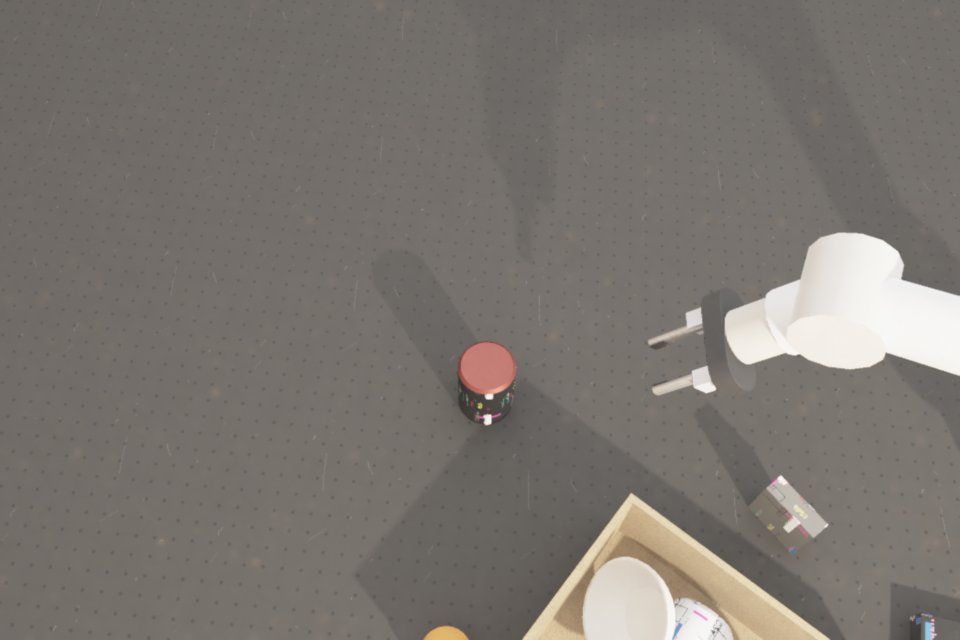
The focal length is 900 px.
What's the range from the camera to the can @ (x=486, y=382)?
It's 111.6 centimetres away.
How far is the box @ (x=787, y=515) from me, looking through this camera?
108.2 centimetres from the camera.
which one is more distant the surface at (x=802, y=630) or the surface at (x=406, y=364)
The surface at (x=406, y=364).
